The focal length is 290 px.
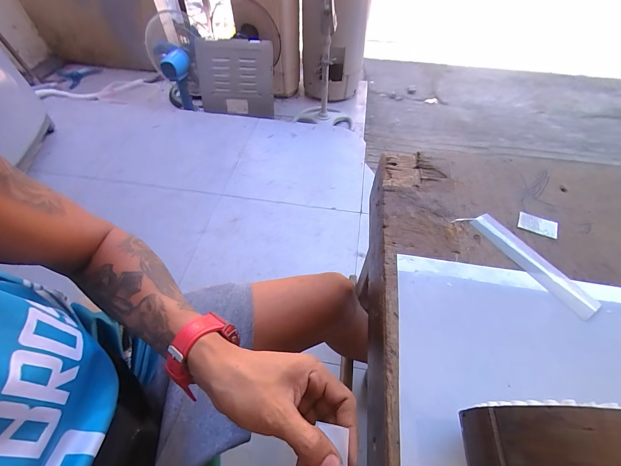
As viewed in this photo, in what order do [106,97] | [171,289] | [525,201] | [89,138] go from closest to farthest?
[171,289], [525,201], [89,138], [106,97]

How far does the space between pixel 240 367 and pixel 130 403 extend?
0.199 meters

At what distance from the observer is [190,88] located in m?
2.022

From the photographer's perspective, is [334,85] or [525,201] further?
[334,85]

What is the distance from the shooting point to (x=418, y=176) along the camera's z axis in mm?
409

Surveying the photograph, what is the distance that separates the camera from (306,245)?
3.714 feet

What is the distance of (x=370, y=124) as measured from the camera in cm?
262.9

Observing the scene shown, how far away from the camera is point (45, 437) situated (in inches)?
8.73

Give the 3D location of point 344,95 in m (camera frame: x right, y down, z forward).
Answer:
(0.253, -1.033, 2.173)

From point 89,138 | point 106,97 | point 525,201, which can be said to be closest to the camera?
point 525,201

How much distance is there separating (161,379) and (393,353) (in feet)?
1.006

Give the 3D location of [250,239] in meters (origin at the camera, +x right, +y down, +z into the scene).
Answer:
(-0.233, 0.026, 1.118)

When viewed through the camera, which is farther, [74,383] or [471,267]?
[471,267]

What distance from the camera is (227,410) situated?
9.05 inches

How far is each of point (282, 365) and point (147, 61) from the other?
2.802m

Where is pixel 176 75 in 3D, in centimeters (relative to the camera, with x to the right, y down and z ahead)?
(-75.0, -88.1, 161.2)

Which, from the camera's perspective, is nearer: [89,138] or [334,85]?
[89,138]

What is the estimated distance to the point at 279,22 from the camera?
5.798 ft

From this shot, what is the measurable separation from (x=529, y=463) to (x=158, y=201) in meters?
1.465

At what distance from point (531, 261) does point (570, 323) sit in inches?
2.80

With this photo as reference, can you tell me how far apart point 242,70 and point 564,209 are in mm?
1773

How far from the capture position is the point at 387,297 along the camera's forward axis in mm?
302

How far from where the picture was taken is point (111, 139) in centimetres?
169.7
